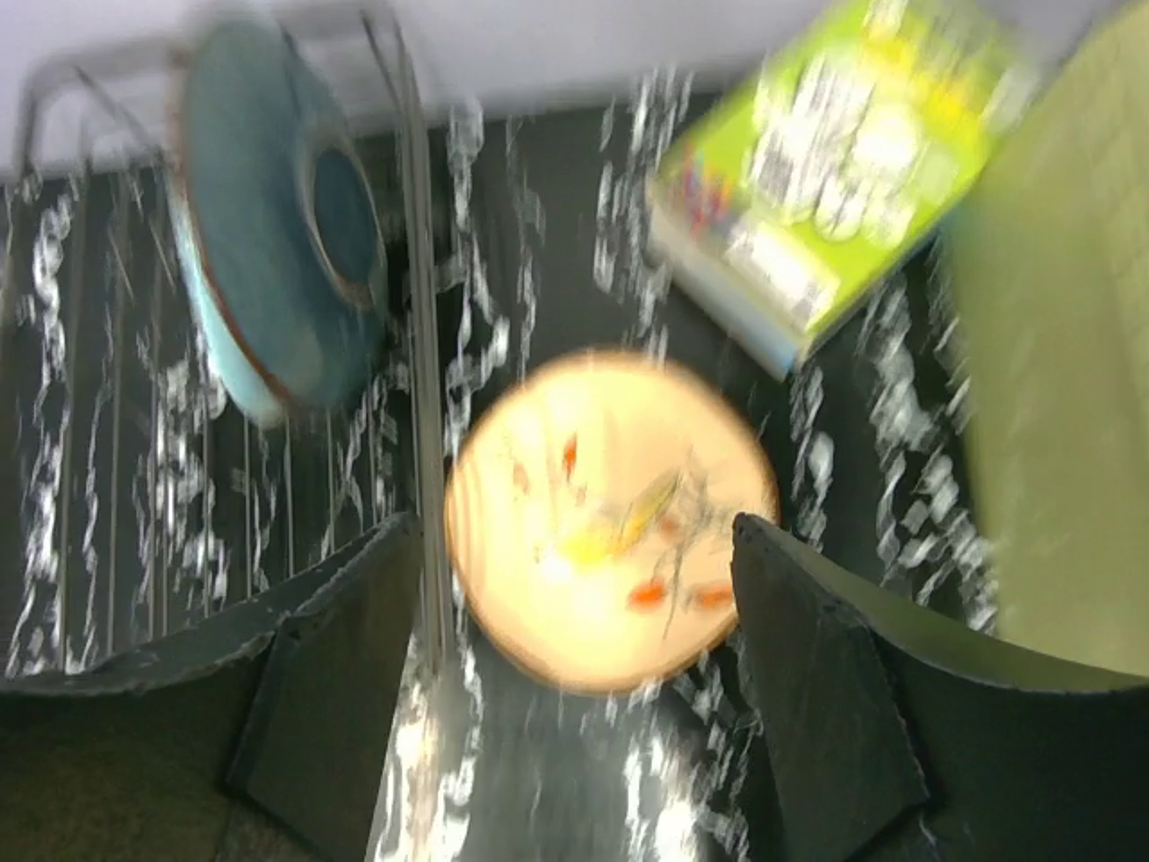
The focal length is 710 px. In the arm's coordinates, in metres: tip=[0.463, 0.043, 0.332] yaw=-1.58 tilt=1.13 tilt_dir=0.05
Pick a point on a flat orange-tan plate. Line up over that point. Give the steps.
Flat orange-tan plate: pixel (613, 521)
Spot straight below the gripper: (637, 593)
Gap right in the picture: about -0.014 m
Gap up in the picture: about 0.044 m
Picture right, in the arm's axes = (cos(yaw), sin(yaw)) = (cos(-1.58), sin(-1.58)) = (-0.009, -1.000)
Picture up, in the arm's axes = (-sin(yaw), cos(yaw)) = (1.000, -0.009)
Move = gap right * picture right + gap up * picture up = -0.014 * (-0.009, -1.000) + 0.044 * (1.000, -0.009) = (0.044, 0.014) m
Target = tip + move = (0.463, 0.043) + (0.044, 0.014) = (0.507, 0.057) m
Distance to move = sqrt(0.044^2 + 0.014^2) = 0.046 m
Lined up before the move (within 0.02 m)? 0.046 >= 0.02, so no
